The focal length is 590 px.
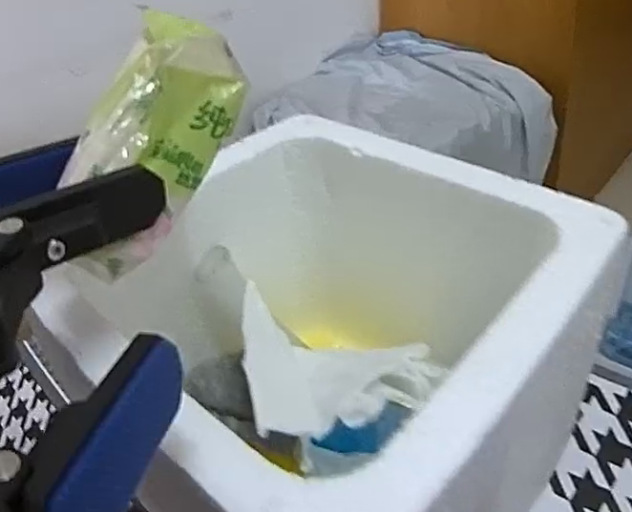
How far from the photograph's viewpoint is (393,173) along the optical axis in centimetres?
25.6

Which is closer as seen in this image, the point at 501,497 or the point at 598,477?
the point at 501,497

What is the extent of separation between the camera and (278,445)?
0.19 meters

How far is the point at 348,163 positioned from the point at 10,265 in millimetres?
184

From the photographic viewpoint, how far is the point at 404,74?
4.481 ft

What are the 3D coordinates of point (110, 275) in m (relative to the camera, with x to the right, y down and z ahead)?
(-0.060, 0.007, 0.164)

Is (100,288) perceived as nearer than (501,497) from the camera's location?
No

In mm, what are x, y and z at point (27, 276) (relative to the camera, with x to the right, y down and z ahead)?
(-68, 7, 125)

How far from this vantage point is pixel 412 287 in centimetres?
28.2

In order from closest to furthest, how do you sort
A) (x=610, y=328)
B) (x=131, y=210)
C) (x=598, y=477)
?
(x=131, y=210) < (x=598, y=477) < (x=610, y=328)

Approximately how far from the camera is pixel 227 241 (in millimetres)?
276

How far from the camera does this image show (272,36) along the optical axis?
1320 mm

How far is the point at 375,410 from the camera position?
0.18 metres

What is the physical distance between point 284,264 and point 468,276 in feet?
0.33

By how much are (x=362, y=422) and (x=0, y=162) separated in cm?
13.8

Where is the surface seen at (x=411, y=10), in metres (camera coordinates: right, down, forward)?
(0.249, -0.664, 1.474)

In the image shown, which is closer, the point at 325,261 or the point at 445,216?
the point at 445,216

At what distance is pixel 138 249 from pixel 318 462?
87mm

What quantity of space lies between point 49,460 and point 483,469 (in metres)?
0.11

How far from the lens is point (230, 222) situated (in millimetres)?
273

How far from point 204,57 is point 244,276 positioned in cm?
14.5

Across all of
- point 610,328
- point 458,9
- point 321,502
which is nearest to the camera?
point 321,502

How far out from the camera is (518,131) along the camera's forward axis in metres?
1.24
